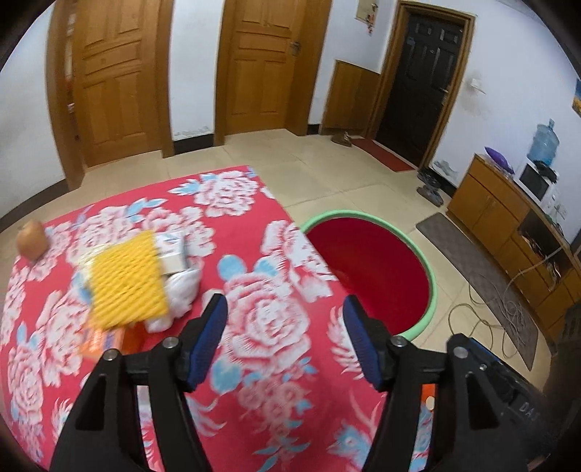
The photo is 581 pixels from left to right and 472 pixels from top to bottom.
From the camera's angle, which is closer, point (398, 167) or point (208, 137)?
point (208, 137)

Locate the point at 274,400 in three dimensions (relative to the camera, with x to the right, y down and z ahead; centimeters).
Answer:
(-1.2, 14.4, 16.2)

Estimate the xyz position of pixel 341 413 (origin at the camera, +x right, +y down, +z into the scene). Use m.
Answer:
(0.050, 0.162, 0.157)

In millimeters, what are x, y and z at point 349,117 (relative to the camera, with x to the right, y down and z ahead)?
(720, -1431, 2252)

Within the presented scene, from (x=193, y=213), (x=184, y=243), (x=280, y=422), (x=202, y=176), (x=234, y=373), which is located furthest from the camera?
(x=202, y=176)

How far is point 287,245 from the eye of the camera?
0.297 m

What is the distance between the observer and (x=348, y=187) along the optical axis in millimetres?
1517

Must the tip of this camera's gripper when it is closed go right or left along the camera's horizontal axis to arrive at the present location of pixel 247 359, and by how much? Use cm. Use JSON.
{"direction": "left", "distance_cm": 3.9}

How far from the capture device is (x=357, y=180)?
1.624 m

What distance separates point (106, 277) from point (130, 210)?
0.201 meters

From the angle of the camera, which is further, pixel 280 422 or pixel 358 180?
pixel 358 180

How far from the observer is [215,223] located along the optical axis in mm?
309

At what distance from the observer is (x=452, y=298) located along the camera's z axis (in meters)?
0.937

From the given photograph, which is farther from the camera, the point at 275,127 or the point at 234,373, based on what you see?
the point at 275,127

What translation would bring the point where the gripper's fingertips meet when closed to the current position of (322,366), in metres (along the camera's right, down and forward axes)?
(0.034, 0.088, 0.061)

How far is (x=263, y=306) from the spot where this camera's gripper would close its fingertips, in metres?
0.110

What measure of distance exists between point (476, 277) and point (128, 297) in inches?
65.99

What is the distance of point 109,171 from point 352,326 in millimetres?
2008

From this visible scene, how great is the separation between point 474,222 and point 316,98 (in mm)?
1841

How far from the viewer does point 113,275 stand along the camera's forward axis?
0.496 ft

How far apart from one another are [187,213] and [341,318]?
262 mm

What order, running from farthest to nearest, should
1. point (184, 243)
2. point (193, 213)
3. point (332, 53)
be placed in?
point (332, 53) > point (193, 213) > point (184, 243)

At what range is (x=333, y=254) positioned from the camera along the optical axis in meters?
0.440

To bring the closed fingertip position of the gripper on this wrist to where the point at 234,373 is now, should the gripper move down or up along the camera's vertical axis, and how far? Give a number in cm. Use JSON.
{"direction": "down", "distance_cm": 8.8}

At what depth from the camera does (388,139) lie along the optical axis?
94.54 inches

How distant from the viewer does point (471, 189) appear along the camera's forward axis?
1.227 meters

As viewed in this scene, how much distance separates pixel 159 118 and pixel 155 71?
0.412 m
